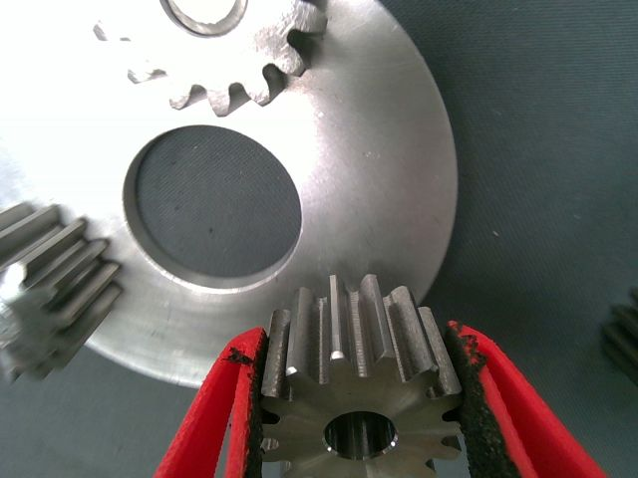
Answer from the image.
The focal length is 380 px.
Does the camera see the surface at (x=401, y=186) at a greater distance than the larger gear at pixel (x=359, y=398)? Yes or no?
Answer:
Yes
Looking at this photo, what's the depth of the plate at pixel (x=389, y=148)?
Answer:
10 centimeters
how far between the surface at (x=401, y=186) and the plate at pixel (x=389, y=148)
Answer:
1 centimeter
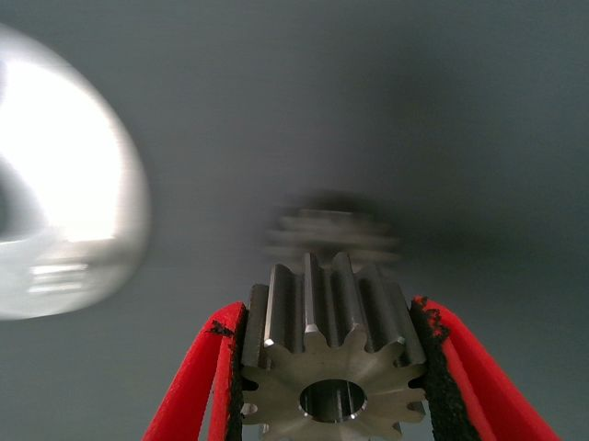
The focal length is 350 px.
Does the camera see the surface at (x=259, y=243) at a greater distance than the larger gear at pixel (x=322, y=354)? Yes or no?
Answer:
Yes
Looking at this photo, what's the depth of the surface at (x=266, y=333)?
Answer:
8 centimeters
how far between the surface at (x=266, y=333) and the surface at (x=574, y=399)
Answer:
25 centimeters
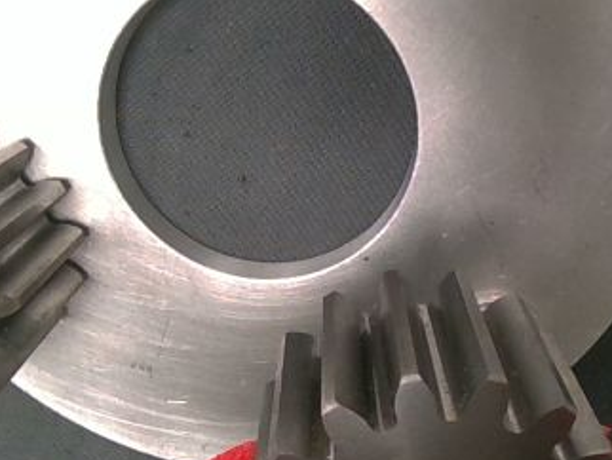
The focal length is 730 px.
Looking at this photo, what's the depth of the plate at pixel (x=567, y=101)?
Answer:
11 centimeters
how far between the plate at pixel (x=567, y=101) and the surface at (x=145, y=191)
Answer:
7 centimeters
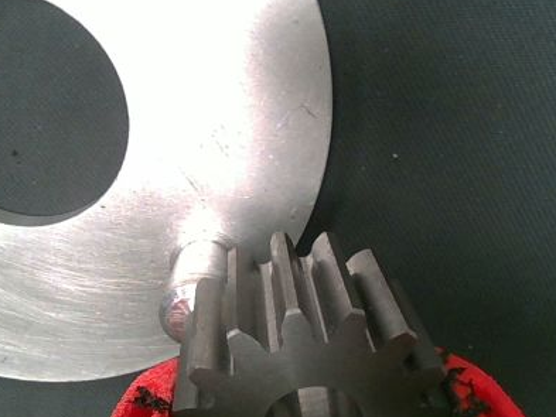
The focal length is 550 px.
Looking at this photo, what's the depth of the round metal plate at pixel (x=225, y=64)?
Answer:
11 centimeters
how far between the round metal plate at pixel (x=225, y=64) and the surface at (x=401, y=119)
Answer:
4 centimeters
